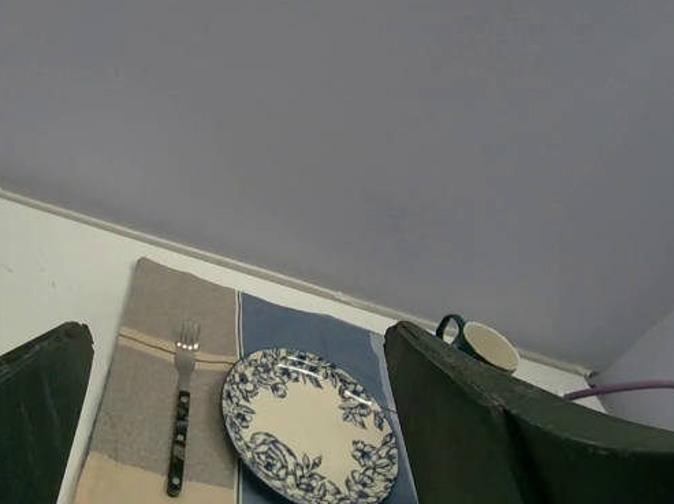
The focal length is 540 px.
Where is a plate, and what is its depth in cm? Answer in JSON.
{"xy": [305, 426], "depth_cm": 59.6}
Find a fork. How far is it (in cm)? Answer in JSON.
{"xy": [187, 344], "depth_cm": 62.4}
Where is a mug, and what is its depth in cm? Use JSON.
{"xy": [476, 339], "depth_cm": 69.7}
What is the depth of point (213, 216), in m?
0.765
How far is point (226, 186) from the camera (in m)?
0.737
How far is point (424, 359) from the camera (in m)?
0.118
